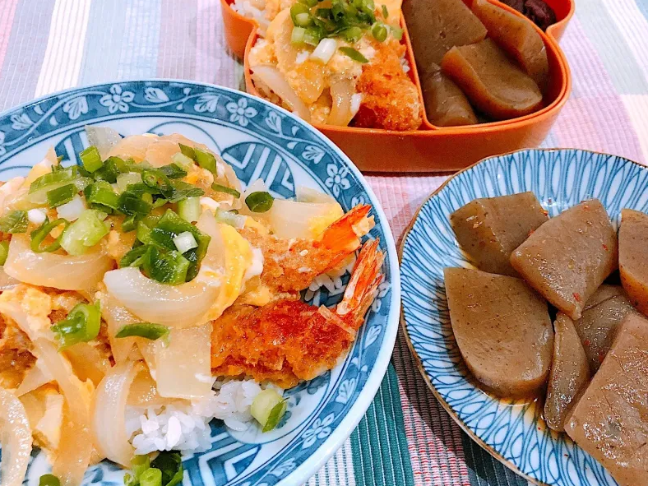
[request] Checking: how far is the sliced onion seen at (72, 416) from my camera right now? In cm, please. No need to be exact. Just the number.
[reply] 28
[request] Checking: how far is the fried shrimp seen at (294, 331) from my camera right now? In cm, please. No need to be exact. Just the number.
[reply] 29
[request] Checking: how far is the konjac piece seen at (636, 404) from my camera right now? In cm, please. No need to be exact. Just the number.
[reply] 32
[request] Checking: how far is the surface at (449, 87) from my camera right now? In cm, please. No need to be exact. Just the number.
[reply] 45
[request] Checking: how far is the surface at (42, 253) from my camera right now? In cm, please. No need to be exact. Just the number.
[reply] 28
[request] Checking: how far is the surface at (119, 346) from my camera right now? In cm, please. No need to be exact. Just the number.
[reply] 28
